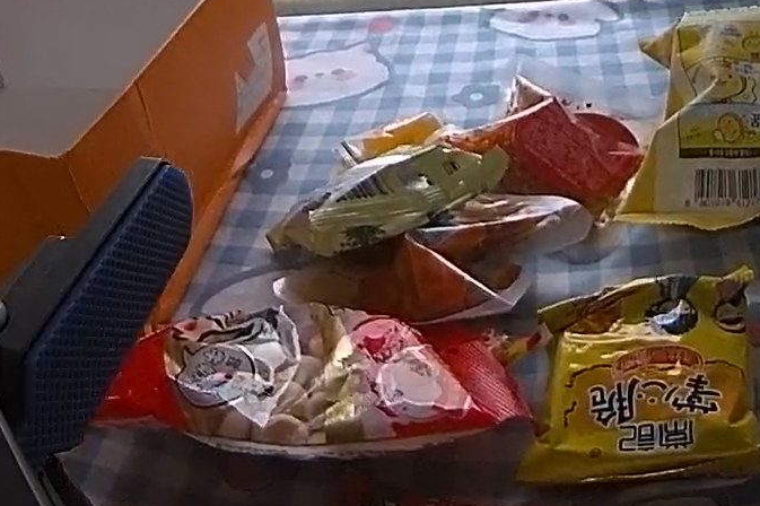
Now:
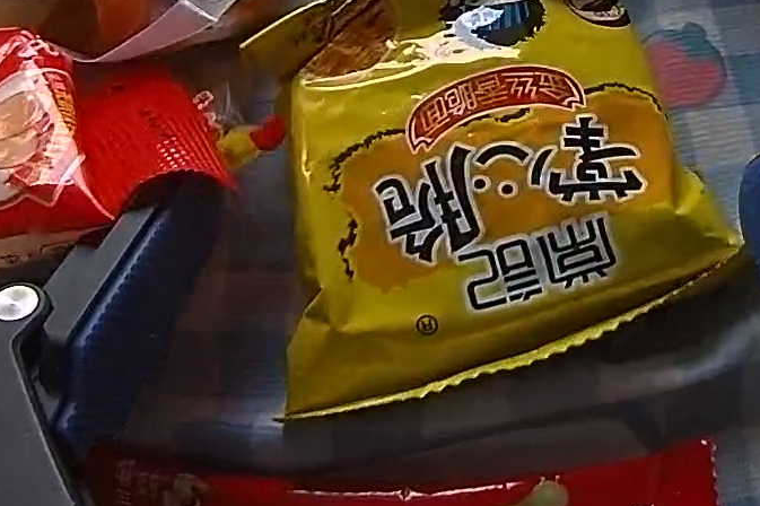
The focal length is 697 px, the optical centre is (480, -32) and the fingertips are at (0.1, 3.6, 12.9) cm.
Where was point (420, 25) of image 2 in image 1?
[633, 317]
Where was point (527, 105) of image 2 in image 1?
[674, 365]
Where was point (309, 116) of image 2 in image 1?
[566, 352]
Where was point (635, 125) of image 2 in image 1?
[726, 383]
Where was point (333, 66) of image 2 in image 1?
[583, 330]
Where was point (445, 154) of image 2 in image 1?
[627, 380]
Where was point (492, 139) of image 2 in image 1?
[652, 378]
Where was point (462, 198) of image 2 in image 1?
[629, 401]
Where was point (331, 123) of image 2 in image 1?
[576, 357]
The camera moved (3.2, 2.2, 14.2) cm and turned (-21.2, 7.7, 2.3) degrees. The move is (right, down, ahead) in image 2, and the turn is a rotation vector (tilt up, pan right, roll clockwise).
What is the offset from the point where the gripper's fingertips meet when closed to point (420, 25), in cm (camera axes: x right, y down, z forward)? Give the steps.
Match in image 1: (633, 317)
Lens distortion: too large to triangulate
Depth ~ 13.9 cm
Right of the camera = (x - centre x) * depth / focal length = (420 - 480) * 13.9 / 697 = -1.2 cm
Down from the camera = (y - centre y) * depth / focal length = (25 - (-32)) * 13.9 / 697 = 1.1 cm
Offset = (right, down, depth) - fingertips = (-1.2, 1.1, 13.9) - (0.1, 3.6, 12.9) = (-1.3, -2.5, 1.0) cm
Would the fingertips close on that exact spot? no
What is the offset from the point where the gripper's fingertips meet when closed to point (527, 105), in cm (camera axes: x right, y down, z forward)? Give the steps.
Match in image 1: (674, 365)
Lens distortion: too large to triangulate
Depth ~ 12.3 cm
Right of the camera = (x - centre x) * depth / focal length = (527 - 480) * 12.3 / 697 = 0.8 cm
Down from the camera = (y - centre y) * depth / focal length = (105 - (-32)) * 12.3 / 697 = 2.4 cm
Offset = (right, down, depth) - fingertips = (0.8, 2.4, 12.3) - (0.1, 3.6, 12.9) = (0.7, -1.2, -0.6) cm
Would the fingertips close on that exact spot? maybe
